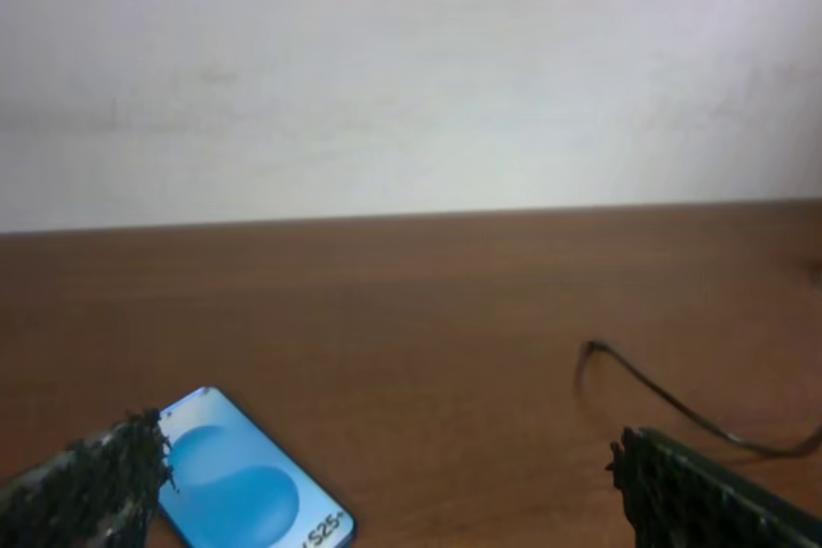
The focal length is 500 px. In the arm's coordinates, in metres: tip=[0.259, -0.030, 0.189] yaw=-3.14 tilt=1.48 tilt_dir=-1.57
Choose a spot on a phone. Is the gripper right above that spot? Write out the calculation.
Phone: pixel (244, 501)
Going straight down, the gripper lands: below the image
Gap right in the image: about -0.088 m
Gap up in the image: about 0.118 m
Image right, in the arm's axes = (cos(yaw), sin(yaw)) = (cos(-3.14), sin(-3.14)) = (-1.000, -0.002)
Image up, in the arm's axes = (-sin(yaw), cos(yaw)) = (0.002, -1.000)
Move = gap right * image right + gap up * image up = -0.088 * (-1.000, -0.002) + 0.118 * (0.002, -1.000) = (0.088, -0.118) m
New position = tip + move = (0.259, -0.030) + (0.088, -0.118) = (0.347, -0.148) m
Distance to move = sqrt(0.088^2 + (-0.118)^2) = 0.147 m
Lined up (within 0.02 m)? 0.147 >= 0.02, so no
